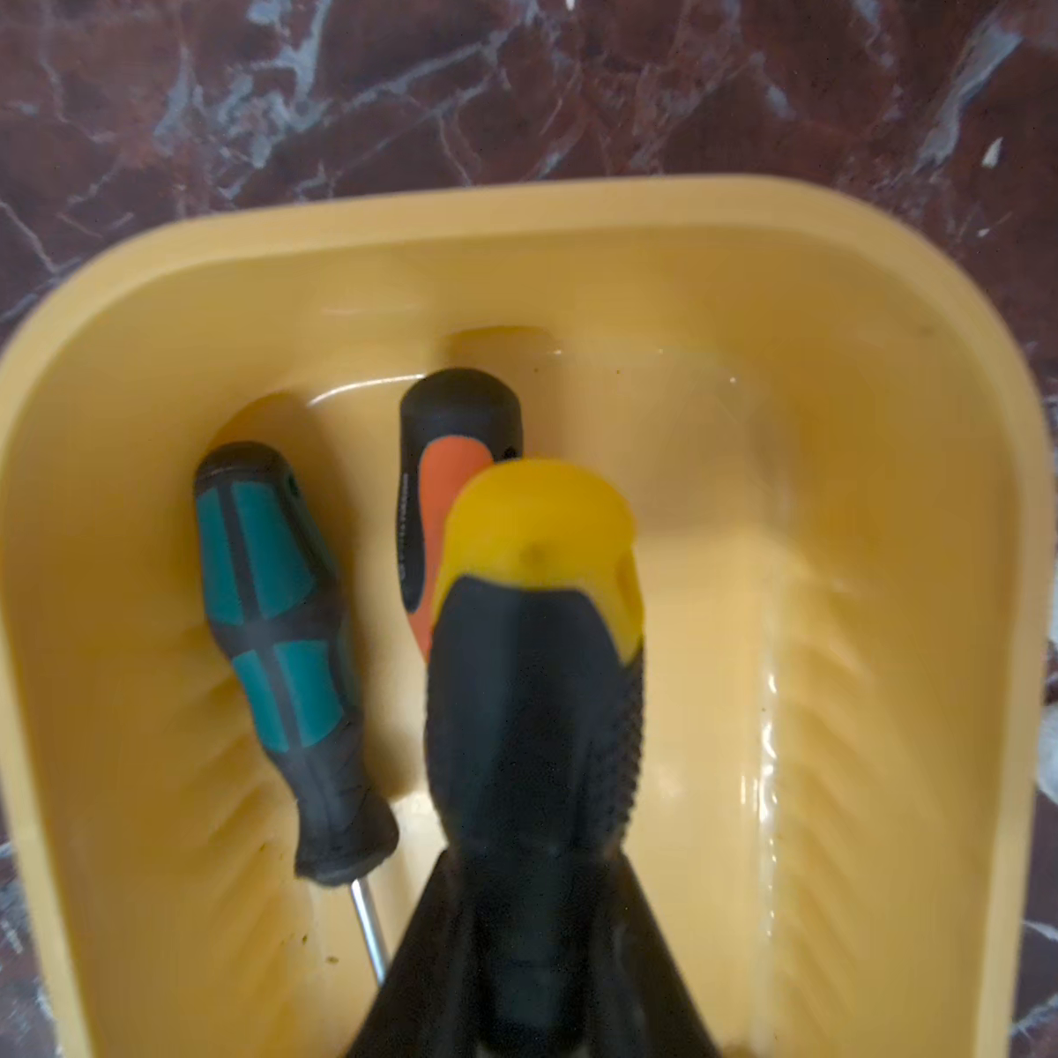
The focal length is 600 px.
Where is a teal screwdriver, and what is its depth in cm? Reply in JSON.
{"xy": [267, 567], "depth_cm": 12.7}
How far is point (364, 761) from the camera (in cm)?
16.5
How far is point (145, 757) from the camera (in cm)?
12.0
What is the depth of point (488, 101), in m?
0.138
